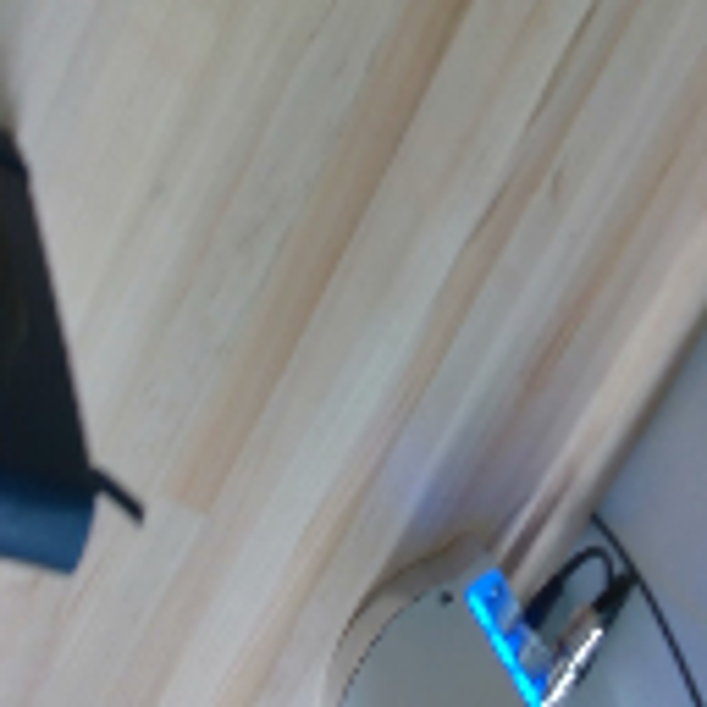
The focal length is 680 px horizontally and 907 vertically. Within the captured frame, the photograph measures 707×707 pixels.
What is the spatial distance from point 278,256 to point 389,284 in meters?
0.071

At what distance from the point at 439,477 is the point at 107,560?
0.708ft

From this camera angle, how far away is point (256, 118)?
12.01 inches

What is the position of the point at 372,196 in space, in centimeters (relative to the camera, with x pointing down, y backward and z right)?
(-6.0, -35.2, 0.9)

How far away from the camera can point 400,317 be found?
15.57 inches

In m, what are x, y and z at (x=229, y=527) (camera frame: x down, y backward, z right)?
(0.076, -0.392, -0.072)

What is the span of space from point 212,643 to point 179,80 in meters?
0.253

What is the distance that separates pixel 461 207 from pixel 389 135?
63mm

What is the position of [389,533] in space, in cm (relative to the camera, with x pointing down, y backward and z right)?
(9.3, -46.5, 2.4)

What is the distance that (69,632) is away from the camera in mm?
367

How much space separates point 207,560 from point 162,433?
0.235ft

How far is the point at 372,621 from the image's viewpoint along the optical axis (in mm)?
473

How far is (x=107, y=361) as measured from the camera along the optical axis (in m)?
0.325

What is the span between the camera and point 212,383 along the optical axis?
1.163 ft

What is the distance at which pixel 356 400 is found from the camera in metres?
0.406

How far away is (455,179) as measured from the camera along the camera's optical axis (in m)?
0.375

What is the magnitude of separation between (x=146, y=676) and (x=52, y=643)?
58 mm

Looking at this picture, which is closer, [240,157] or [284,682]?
[240,157]

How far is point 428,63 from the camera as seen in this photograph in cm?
33.7

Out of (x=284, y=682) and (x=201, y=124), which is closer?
(x=201, y=124)
